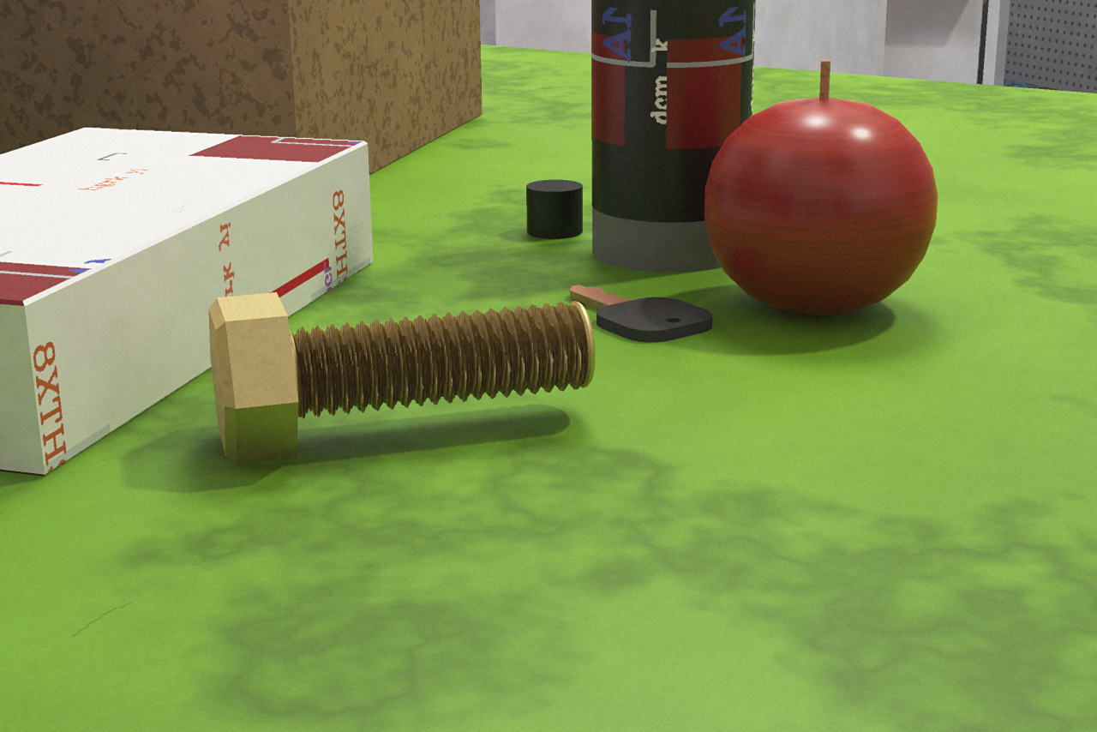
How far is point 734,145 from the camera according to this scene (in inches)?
16.43

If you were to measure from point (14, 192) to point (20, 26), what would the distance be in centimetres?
16.9

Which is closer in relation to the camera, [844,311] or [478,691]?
[478,691]

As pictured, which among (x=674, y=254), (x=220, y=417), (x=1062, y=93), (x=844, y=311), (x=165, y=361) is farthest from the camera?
(x=1062, y=93)

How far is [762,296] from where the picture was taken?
1.384ft

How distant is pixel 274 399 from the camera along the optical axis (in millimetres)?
324

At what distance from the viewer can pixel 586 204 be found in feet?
1.830

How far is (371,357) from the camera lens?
337 mm

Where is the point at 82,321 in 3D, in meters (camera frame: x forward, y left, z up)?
(0.338, 0.098, 0.009)

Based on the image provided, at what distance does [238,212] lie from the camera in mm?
400

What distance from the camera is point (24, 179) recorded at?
1.401 feet

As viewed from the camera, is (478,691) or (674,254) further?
(674,254)

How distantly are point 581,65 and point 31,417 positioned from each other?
585 mm

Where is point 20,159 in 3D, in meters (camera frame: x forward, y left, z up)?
(0.452, 0.148, 0.058)

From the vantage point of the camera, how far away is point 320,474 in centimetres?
33.0

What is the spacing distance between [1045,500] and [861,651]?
7.5 cm

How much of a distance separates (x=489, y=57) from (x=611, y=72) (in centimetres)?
45.5
